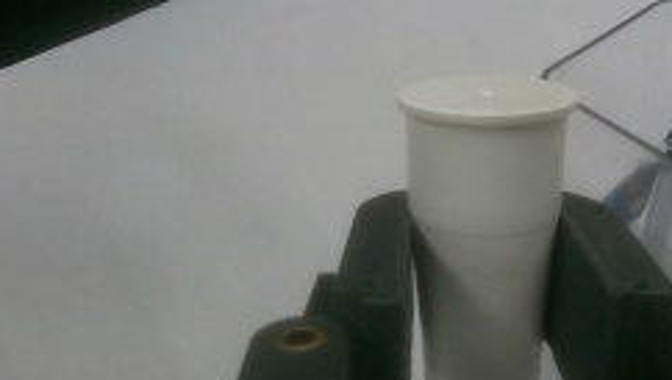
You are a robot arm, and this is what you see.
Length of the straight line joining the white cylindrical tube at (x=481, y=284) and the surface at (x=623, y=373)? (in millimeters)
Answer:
I get 21 mm.
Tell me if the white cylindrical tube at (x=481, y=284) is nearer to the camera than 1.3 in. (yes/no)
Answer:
no
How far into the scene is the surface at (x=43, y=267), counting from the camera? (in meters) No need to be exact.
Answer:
The surface at (x=43, y=267) sits about 0.29 m away.
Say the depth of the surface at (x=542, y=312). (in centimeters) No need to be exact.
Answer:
It's 8 cm away.
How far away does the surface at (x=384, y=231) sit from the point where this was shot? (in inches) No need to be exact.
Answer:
Roughly 3 in from the viewpoint.
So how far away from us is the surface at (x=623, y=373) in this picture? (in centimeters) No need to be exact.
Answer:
The camera is 6 cm from the surface at (x=623, y=373).
